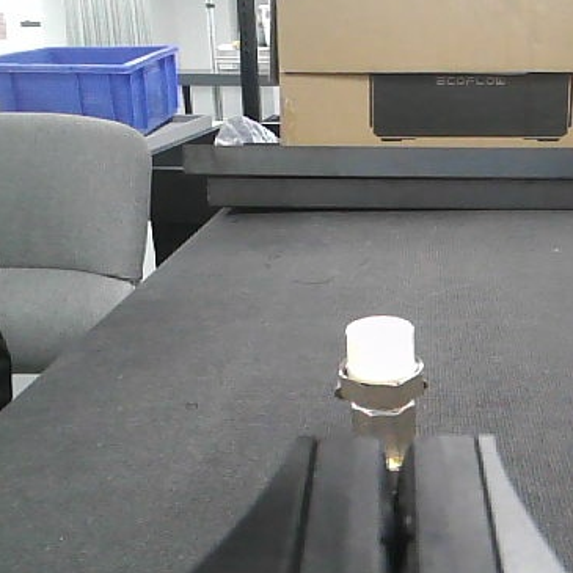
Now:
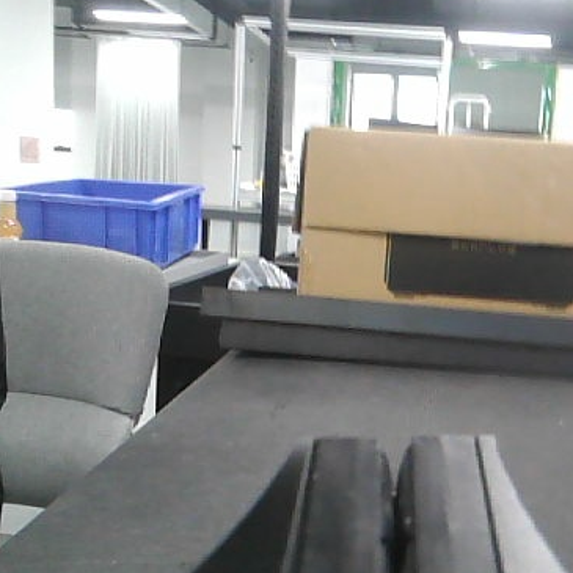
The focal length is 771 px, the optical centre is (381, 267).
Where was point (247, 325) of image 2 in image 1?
[233, 181]
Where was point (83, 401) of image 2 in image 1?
[82, 271]
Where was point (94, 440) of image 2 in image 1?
[99, 307]
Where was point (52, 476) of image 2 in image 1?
[62, 345]
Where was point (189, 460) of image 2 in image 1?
[186, 312]
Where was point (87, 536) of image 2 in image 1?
[90, 386]
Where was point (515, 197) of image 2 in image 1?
[502, 22]
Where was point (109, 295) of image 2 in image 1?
[91, 164]
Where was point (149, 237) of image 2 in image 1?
[127, 103]
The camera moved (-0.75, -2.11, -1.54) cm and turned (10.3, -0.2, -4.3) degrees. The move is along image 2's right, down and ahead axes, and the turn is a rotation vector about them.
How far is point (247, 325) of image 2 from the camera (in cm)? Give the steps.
In image 1: (233, 181)
Lens distortion: small
With the camera's turn undone = (233, 181) rotated by (-10.3, 0.2, 4.3) degrees = (238, 309)
Disparity in y = 309 − 325 = -16 px
Pixels from centre = 309 − 267 = 42 px
Depth = (focal length × move down − pixels from centre × move ahead) / disparity = (771 × (-2.11) − 42 × (-1.54)) / (-16) = (-1626.81 − (-64.68)) / (-16) = -1562.13 / (-16) = 97.6 cm
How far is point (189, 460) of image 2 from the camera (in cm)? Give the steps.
In image 1: (186, 312)
Lens distortion: small
With the camera's turn undone = (186, 312) rotated by (-10.3, 0.2, 4.3) degrees = (176, 439)
Disparity in y = 439 − 460 = -21 px
Pixels from centre = 439 − 267 = 172 px
Depth = (focal length × move down − pixels from centre × move ahead) / disparity = (771 × (-2.11) − 172 × (-1.54)) / (-21) = (-1626.81 − (-264.88)) / (-21) = -1361.93 / (-21) = 64.9 cm
